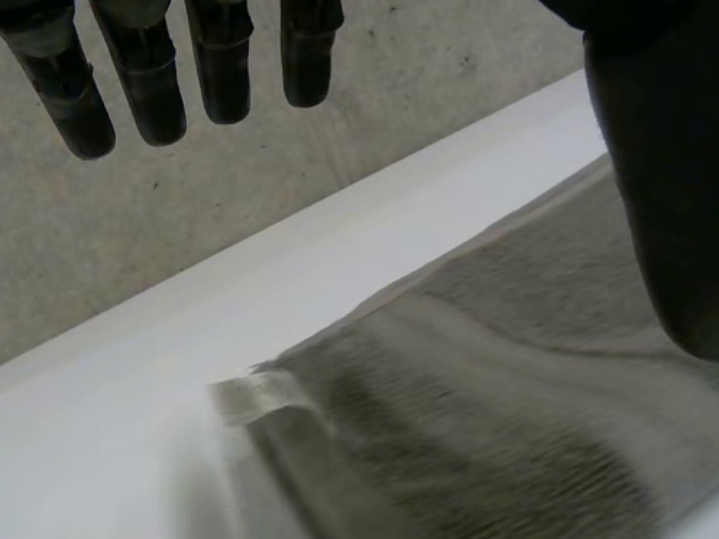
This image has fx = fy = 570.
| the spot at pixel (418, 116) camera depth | 74.1 centimetres |
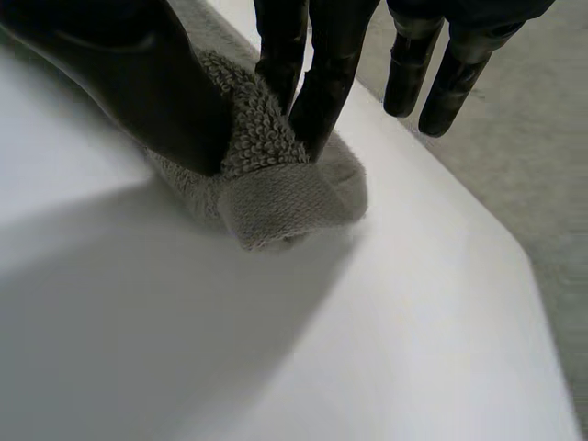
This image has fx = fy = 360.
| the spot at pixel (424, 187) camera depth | 48.3 centimetres |
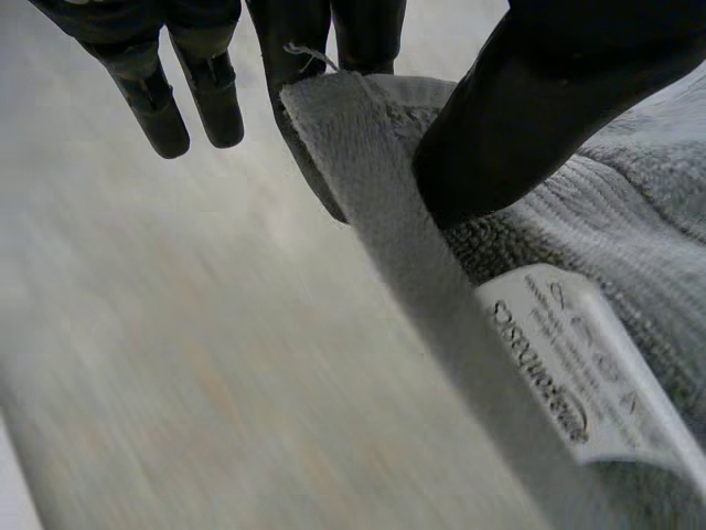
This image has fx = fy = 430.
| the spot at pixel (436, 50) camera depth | 70.5 centimetres |
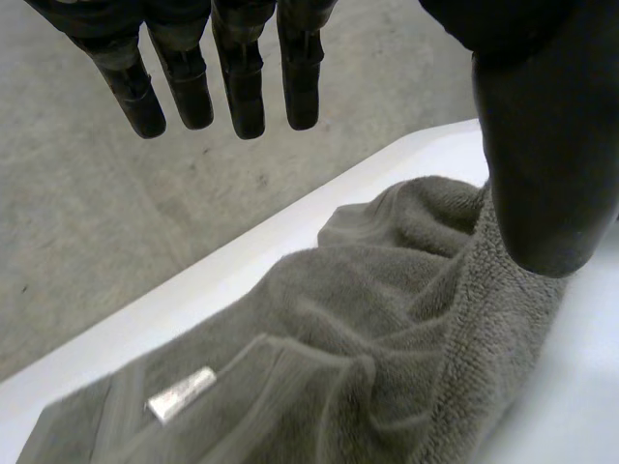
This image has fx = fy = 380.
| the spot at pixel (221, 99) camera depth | 69.4 centimetres |
